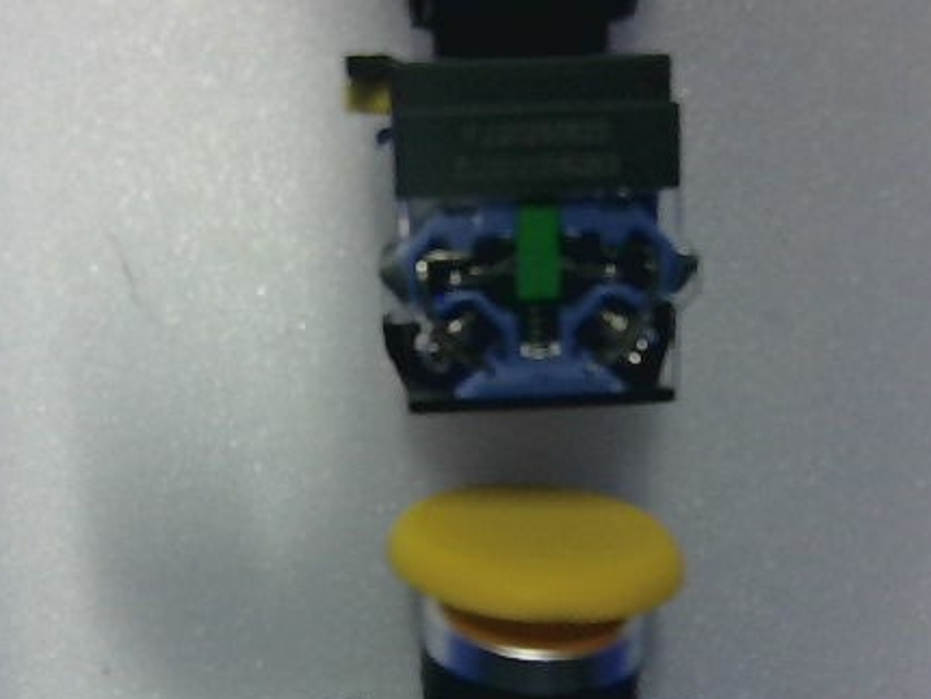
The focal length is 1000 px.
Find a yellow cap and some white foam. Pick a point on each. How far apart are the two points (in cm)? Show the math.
Yellow cap: pixel (522, 555), depth ≈ 12.7 cm
White foam: pixel (143, 198), depth ≈ 14.3 cm
Difference in the image plane ≈ 7.1 cm
Depth difference = 14.3 − 12.7 = 1.6 cm
Distance = √(difference in the image plane² + depth difference²) = √(7.1² + 1.6²) = 7.3 cm
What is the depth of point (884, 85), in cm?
14.3
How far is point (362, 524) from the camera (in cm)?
15.4
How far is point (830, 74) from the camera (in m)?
0.142
